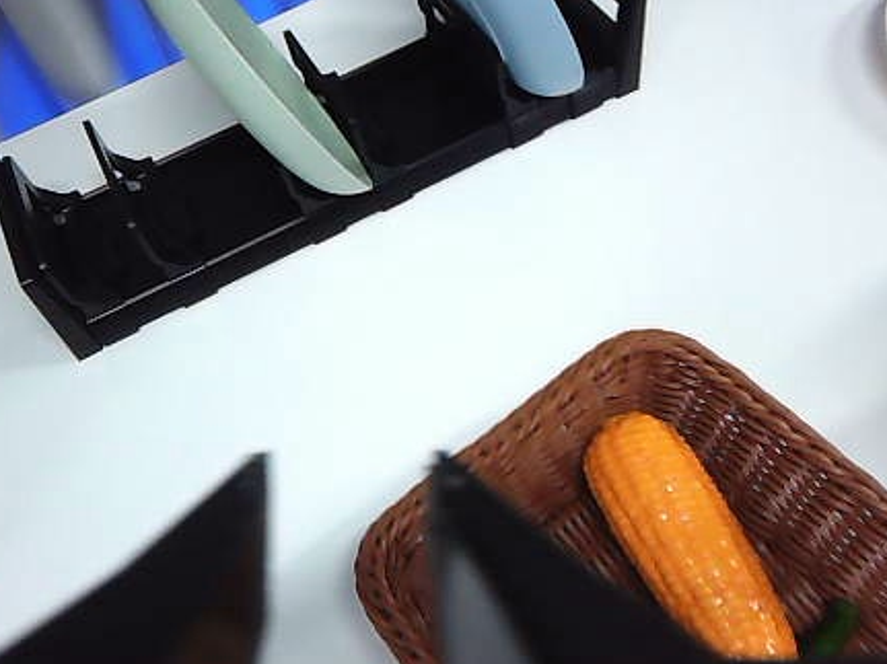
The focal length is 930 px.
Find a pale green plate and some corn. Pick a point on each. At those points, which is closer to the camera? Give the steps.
Pale green plate: pixel (202, 17), depth ≈ 46.1 cm
Corn: pixel (665, 508), depth ≈ 40.1 cm
Compare the depths: 40.1 < 46.1
Closer to the camera: corn
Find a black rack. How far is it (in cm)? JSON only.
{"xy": [112, 257], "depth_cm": 60.9}
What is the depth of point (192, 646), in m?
0.086
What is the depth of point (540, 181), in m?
0.603
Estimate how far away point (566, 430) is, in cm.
44.8
